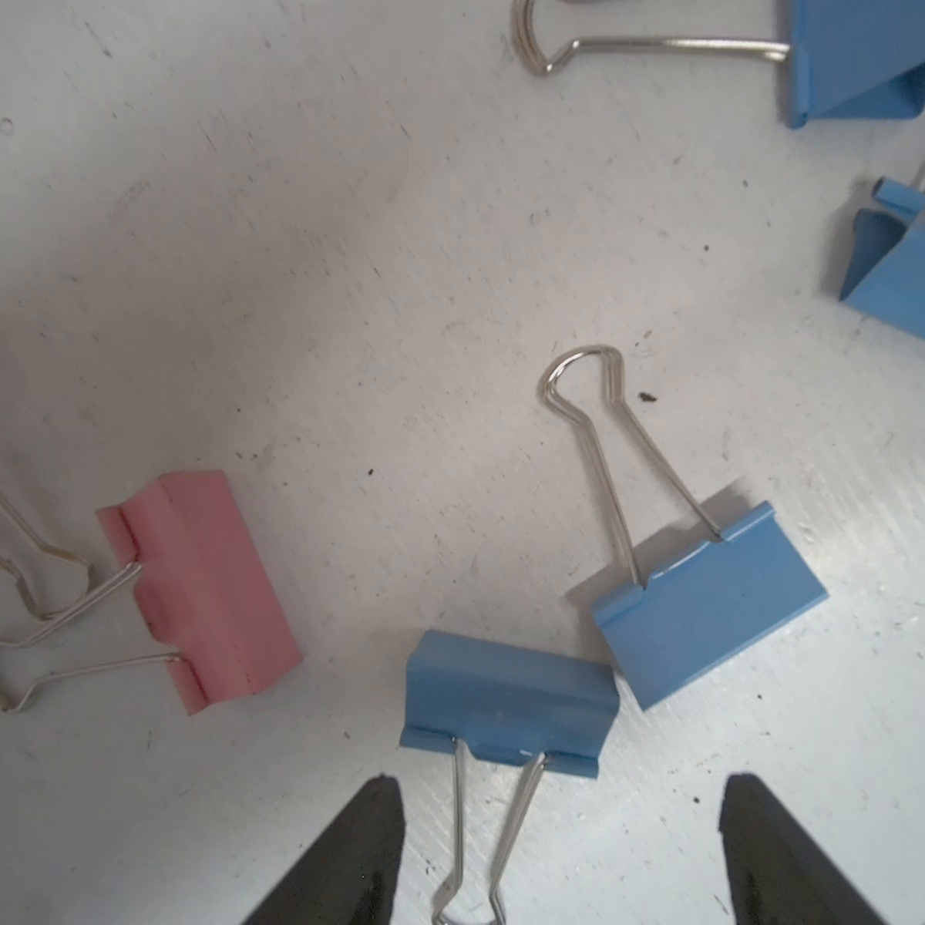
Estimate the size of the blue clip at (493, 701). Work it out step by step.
Actual span ~ 5.0 cm
Edges: (405, 685), (612, 723)
Span in the image = sqrt((612 - 405)**2 + (723 - 685)**2) = 210 px
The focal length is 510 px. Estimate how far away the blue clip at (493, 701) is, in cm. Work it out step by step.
Depth = focal length * actual span / span in the image = 510 * 5.0 / 210 = 12.1 cm
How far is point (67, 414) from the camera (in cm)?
13.0
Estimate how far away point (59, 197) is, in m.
0.127
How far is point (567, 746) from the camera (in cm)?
12.7
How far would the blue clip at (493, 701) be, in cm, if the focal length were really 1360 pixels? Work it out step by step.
Depth = focal length * actual span / span in the image = 1360 * 5.0 / 210 = 32.4 cm
